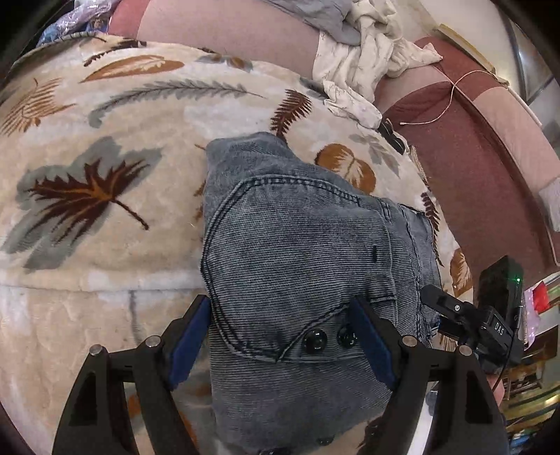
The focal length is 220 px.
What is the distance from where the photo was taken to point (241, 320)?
0.333 ft

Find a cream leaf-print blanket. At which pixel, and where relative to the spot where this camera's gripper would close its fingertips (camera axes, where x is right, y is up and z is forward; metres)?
(105,147), offset (-0.161, 0.122, 0.006)

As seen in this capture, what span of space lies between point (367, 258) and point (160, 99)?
280 mm

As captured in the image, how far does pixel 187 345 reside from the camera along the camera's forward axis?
0.076 meters

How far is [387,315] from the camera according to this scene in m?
0.114

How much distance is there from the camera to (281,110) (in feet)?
0.985

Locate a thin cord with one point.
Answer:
[452, 92]

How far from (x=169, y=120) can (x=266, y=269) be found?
0.200 metres

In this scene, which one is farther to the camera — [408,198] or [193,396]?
[408,198]

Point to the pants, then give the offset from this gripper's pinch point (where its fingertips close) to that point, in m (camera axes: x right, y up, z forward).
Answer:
(301,259), offset (0.012, 0.025, -0.019)

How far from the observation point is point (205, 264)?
0.119m

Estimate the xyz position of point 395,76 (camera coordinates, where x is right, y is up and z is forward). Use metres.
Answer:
(0.407, 0.579, 0.502)

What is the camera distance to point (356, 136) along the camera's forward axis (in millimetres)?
402

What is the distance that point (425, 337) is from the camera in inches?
5.67

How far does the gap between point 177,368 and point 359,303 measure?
0.089 metres

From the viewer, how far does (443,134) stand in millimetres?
519

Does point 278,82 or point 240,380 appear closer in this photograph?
point 240,380

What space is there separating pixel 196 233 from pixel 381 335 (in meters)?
0.138

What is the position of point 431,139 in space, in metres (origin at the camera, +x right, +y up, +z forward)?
(0.542, 0.364, 0.559)

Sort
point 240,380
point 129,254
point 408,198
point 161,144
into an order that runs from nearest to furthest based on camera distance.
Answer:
point 240,380, point 129,254, point 161,144, point 408,198
